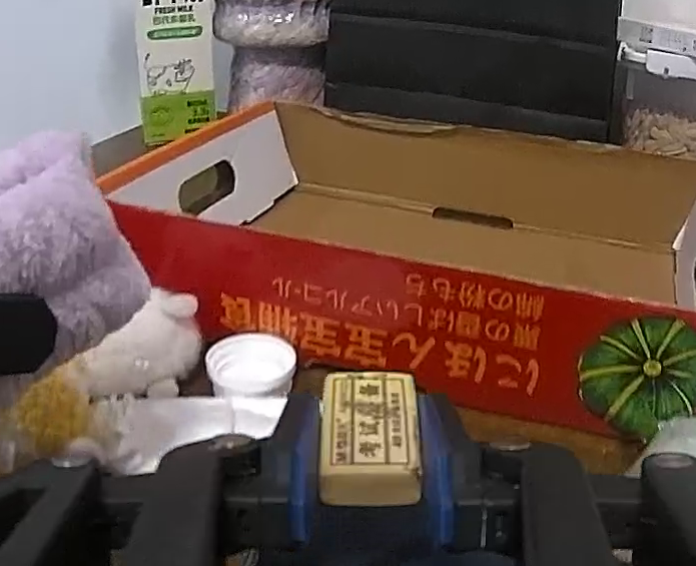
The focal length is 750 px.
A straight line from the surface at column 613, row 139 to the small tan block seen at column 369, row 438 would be 540 mm long.
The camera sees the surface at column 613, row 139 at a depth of 587 mm.
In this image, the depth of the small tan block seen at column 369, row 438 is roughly 114 mm.
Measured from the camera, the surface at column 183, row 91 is 668 mm away.
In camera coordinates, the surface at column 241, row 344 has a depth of 345 mm.
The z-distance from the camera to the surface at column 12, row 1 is 886 mm.
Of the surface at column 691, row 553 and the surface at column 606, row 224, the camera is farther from the surface at column 606, row 224.
